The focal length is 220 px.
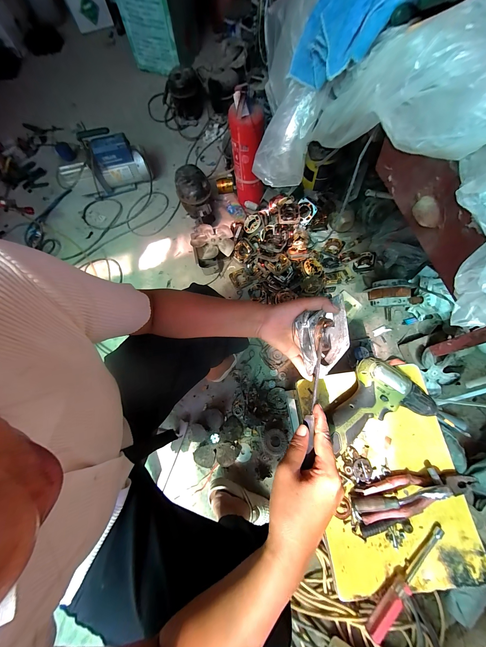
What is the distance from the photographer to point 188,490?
74.0 centimetres

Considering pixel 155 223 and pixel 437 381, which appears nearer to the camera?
pixel 437 381

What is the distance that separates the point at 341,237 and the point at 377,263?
7.77 inches

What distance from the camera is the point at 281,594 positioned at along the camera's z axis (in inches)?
7.98

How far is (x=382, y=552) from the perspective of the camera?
0.332 metres

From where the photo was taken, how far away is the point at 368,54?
349mm

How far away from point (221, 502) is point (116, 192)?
139.9cm

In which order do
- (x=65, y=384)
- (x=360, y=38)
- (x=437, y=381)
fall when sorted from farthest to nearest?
1. (x=437, y=381)
2. (x=360, y=38)
3. (x=65, y=384)

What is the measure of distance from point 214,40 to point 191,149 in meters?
1.043

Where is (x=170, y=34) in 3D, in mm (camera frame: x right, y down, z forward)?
(-358, -1434, 1171)

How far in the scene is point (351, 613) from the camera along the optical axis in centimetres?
59.0

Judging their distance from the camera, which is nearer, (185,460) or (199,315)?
(199,315)

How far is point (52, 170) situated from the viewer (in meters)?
1.198

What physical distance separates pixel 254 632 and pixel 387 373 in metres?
0.352

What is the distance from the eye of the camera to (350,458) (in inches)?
14.75

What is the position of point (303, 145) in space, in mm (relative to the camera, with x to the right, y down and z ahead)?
(138, -401, 516)

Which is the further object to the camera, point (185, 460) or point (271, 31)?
point (185, 460)

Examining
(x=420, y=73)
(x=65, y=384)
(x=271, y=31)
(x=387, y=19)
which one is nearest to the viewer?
(x=65, y=384)

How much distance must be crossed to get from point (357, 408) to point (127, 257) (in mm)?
1104

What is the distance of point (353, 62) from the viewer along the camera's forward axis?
1.193ft

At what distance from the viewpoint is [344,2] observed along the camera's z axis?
1.160ft

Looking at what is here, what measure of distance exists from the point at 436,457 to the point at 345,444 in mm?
172

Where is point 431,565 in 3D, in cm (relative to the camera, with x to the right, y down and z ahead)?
(28.9, 37.2, 32.0)
